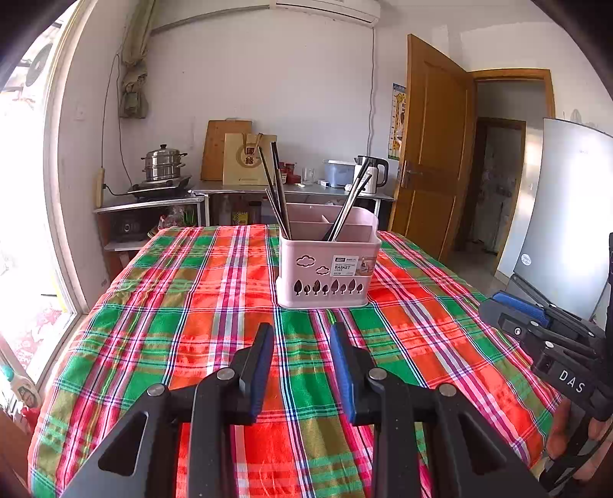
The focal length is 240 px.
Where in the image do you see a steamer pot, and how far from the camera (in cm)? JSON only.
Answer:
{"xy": [163, 167], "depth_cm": 111.8}

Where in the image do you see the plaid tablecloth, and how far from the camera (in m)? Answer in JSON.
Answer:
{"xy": [184, 307], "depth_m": 0.323}

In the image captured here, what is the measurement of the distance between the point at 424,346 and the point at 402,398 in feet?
0.911

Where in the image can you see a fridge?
(567, 211)

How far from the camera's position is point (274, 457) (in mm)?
156

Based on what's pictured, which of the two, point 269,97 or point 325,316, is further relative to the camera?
point 269,97

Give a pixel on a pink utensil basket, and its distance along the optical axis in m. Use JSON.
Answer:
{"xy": [326, 268], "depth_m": 0.337}

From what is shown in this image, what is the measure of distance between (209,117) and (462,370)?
1.823 meters

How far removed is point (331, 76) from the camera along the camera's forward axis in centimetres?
131.1

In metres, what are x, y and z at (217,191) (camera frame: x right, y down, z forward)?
(-0.457, -0.402, 1.135)

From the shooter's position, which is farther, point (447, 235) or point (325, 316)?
point (447, 235)

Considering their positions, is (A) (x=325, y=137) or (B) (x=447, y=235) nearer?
(A) (x=325, y=137)

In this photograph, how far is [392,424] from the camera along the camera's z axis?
5.3 cm

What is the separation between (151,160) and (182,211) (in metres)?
0.398

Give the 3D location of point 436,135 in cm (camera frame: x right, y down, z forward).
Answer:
(92.4, -91.9, 125.2)

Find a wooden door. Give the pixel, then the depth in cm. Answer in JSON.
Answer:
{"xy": [433, 153], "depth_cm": 131.2}

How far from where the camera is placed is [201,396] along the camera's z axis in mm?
65

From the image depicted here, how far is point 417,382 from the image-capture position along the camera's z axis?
0.239m

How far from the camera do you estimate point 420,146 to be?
1257 millimetres

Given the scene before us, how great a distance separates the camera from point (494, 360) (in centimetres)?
25.5

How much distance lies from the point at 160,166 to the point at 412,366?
148.5 centimetres

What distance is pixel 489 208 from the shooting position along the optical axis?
2.779 m
